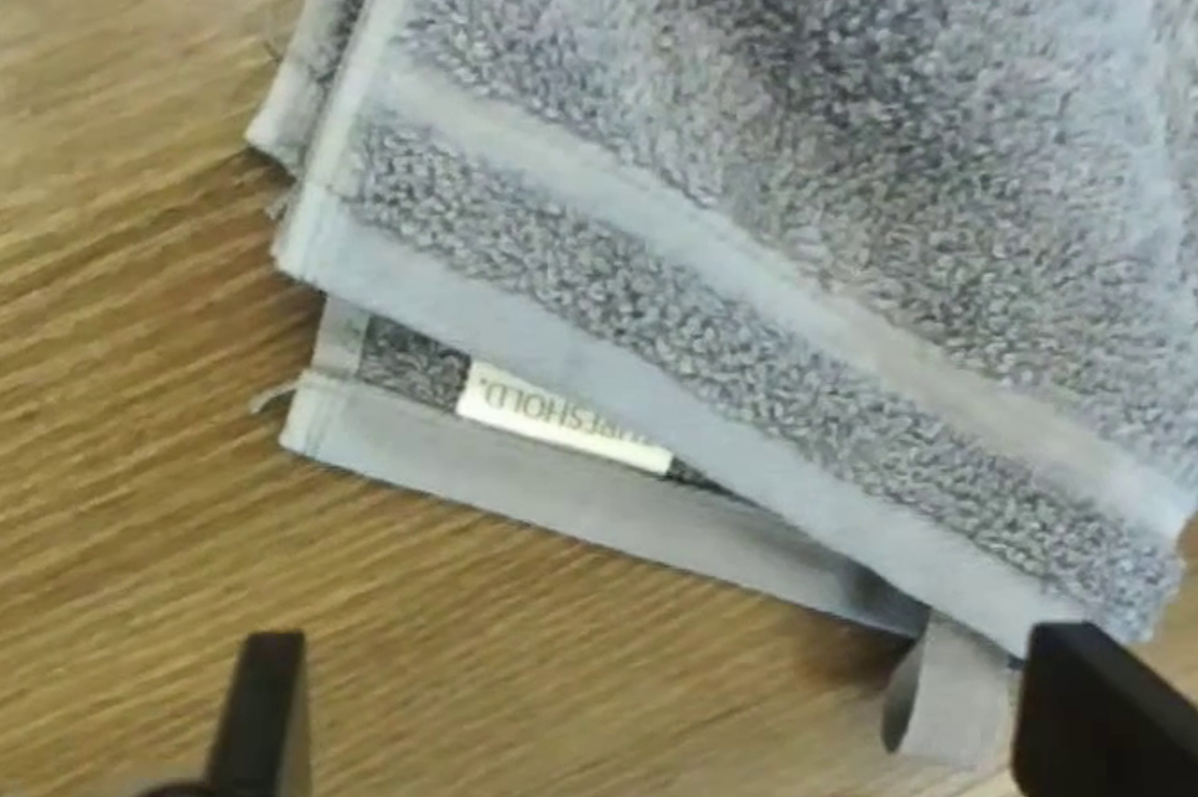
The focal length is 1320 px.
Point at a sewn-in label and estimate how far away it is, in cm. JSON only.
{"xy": [564, 411], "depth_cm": 23.3}
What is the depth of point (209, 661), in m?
0.239
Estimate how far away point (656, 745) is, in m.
0.256
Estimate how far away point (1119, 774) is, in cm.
14.2
